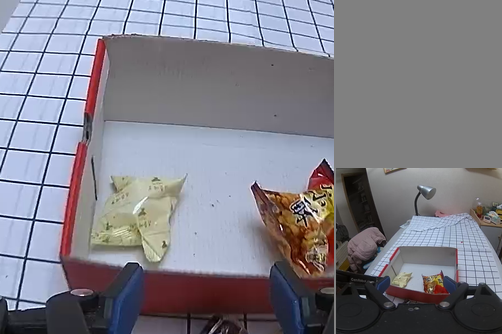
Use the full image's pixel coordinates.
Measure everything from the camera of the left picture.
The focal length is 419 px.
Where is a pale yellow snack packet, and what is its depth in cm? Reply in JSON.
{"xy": [139, 217], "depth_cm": 32.8}
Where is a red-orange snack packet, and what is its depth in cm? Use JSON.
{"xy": [315, 222], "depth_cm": 32.1}
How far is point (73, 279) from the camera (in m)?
0.250
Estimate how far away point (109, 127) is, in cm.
42.3
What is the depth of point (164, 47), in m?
0.361
